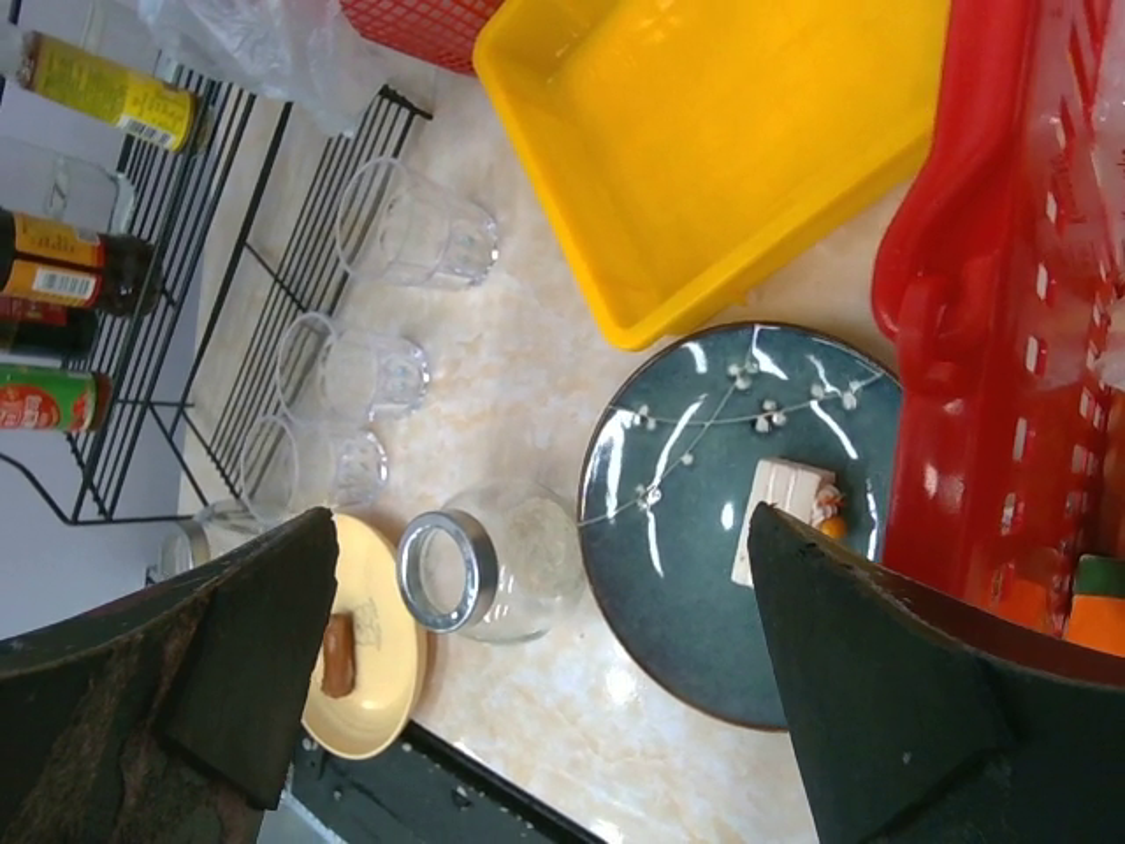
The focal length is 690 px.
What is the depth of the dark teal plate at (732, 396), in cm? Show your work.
Real size ≈ 20.8 cm
Opposite edges: (641, 666), (822, 336)
Size in pixels = √((822 - 641)² + (666 - 336)²) = 376 px
Depth = focal length × real size / size in pixels = 690 × 20.8 / 376 = 38.2 cm
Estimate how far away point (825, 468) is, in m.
0.353
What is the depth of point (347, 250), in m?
0.613
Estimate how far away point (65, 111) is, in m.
0.715
